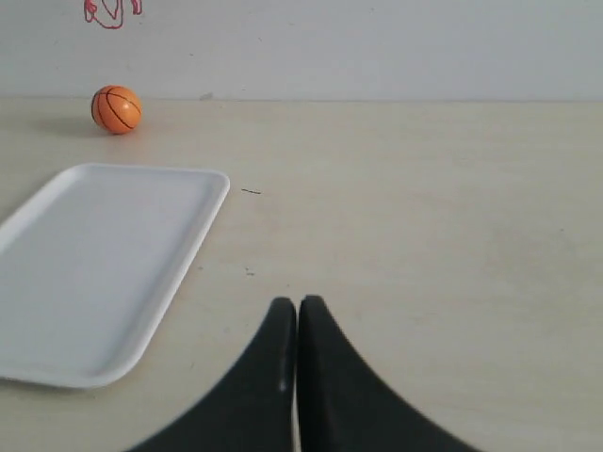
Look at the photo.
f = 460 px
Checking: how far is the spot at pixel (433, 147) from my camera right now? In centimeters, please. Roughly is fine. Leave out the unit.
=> 55
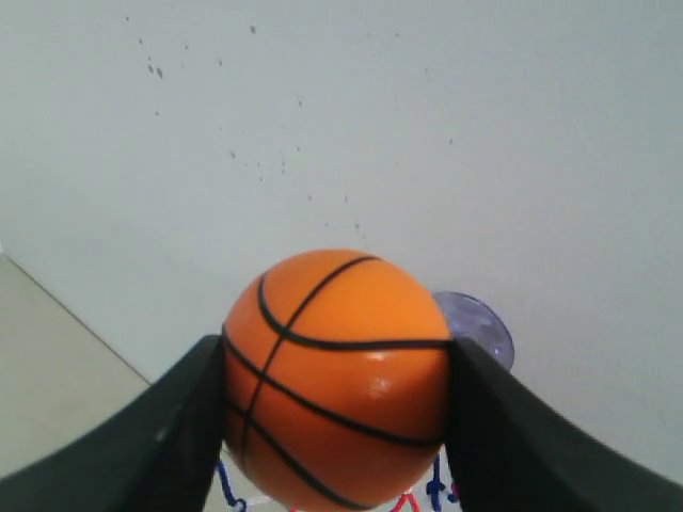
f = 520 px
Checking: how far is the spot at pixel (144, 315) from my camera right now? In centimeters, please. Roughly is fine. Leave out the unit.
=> 40
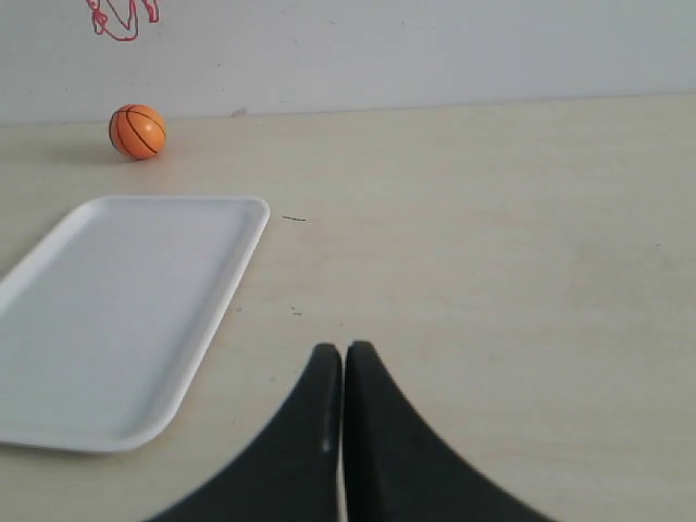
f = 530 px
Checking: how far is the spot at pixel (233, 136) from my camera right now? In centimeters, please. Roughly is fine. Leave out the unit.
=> 64
